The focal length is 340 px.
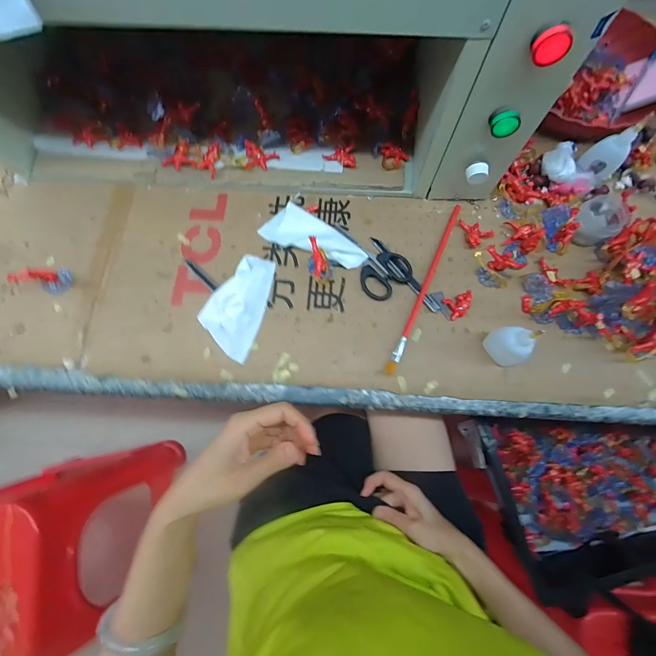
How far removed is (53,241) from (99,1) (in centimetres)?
33.4

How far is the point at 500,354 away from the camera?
1.298 feet

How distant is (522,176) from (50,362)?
693mm

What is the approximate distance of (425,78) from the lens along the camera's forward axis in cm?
44.8

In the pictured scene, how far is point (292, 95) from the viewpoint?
1.620ft

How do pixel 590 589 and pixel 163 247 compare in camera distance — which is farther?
pixel 590 589

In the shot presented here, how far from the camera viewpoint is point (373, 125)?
0.462 meters

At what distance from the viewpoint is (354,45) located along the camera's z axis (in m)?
0.481

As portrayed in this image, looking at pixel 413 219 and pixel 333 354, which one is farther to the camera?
pixel 413 219

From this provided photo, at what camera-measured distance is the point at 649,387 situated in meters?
0.410

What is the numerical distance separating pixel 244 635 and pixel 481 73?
615 mm

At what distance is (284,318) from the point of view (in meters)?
0.437

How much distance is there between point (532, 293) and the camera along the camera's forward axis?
433mm

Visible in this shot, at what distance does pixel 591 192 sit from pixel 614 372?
0.250 meters

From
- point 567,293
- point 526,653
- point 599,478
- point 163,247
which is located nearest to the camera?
point 526,653

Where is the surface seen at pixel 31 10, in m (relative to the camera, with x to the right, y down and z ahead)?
(-0.221, -0.237, 0.249)

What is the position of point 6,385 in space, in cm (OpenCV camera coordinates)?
(-41.0, 7.3, 44.0)

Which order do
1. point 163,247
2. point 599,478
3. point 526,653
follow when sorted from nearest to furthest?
point 526,653 < point 163,247 < point 599,478

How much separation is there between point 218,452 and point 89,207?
430 millimetres

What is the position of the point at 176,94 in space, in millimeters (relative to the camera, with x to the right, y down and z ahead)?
(-215, -333, 475)

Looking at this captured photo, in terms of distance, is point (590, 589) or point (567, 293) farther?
point (590, 589)

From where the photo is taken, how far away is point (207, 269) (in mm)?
456

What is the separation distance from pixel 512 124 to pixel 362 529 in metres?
0.482
